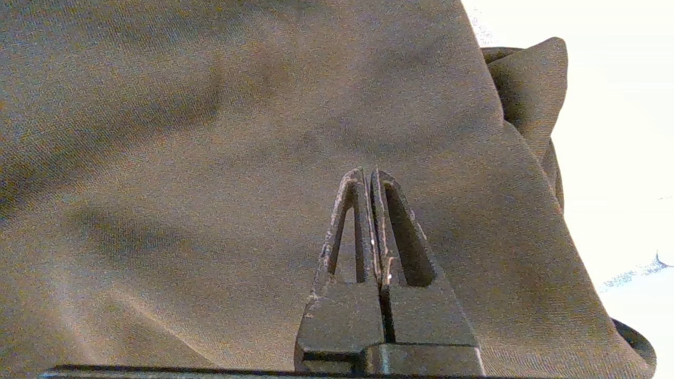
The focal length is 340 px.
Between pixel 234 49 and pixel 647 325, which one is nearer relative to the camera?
pixel 234 49

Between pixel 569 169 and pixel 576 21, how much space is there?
3.83 inches

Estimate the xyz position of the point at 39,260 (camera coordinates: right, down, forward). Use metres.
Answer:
(-0.134, 0.031, 0.149)

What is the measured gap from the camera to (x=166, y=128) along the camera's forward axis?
15.0 cm

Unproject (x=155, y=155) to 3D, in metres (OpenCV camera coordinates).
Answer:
(-0.083, -0.016, 0.152)

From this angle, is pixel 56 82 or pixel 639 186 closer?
pixel 56 82

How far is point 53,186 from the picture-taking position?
0.145 metres

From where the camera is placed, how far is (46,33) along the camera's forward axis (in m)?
0.141

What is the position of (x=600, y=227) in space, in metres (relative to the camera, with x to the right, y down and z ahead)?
(0.184, 0.026, 0.236)

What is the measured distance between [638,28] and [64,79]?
1.081ft

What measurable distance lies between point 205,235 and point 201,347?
4.9cm

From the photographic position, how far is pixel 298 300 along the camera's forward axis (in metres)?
0.153

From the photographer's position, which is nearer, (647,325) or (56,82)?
(56,82)

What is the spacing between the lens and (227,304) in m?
0.151

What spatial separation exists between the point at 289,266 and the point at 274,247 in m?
0.011

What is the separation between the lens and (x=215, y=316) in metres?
0.150

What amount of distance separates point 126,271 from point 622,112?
31.2 cm

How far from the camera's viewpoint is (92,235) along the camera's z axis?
5.92 inches

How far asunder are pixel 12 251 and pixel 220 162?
0.099 m

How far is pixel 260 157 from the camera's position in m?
0.158

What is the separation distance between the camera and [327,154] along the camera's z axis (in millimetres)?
158
